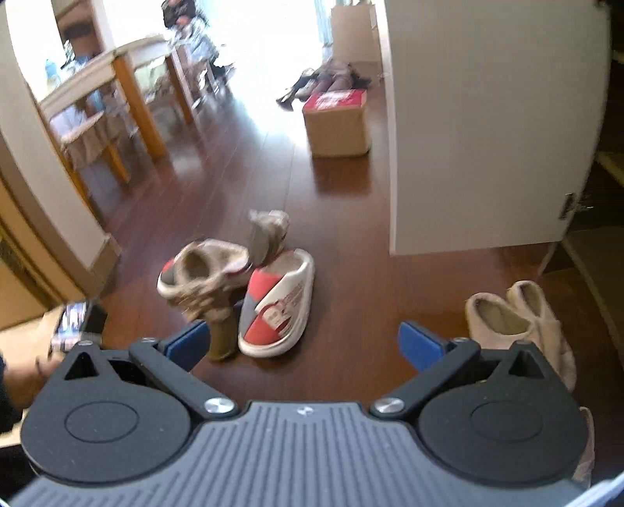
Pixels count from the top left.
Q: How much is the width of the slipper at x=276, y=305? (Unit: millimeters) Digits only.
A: 127
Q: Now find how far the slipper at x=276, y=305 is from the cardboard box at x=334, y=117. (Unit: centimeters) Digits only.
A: 72.0
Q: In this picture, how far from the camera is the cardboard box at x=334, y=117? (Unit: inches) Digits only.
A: 36.4
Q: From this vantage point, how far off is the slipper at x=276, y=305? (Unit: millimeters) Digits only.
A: 518
